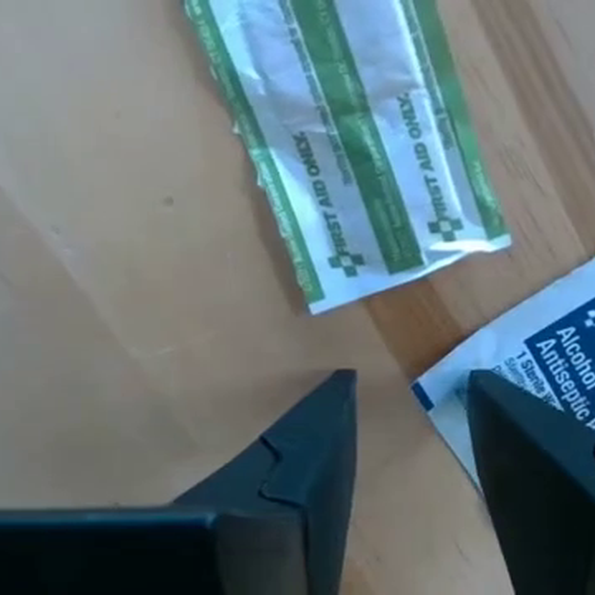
In the image, to move the strip near x=351, y=149 to the white alcohol sachet near x=575, y=372, is the direction down or up?
Down

Seen in the photo, is the white alcohol sachet near x=575, y=372 positioned left or right of the strip near x=351, y=149?
Right

